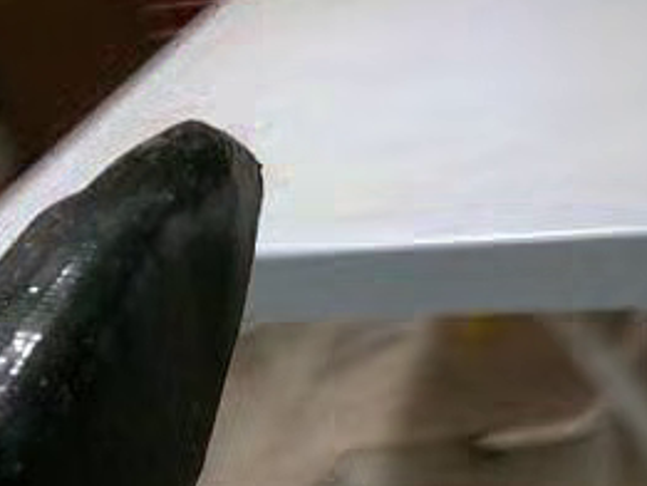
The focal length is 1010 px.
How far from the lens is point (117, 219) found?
79 mm

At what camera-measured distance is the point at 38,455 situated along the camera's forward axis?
6.6 centimetres

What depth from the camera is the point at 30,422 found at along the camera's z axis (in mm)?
66

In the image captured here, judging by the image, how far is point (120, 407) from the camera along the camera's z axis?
0.074 metres

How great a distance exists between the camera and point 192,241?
85mm

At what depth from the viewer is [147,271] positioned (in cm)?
7.8

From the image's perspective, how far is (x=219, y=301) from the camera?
0.307 ft

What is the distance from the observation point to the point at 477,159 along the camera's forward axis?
0.522m

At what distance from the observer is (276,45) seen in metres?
0.766

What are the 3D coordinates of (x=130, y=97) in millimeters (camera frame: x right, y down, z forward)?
(-134, -103, 730)
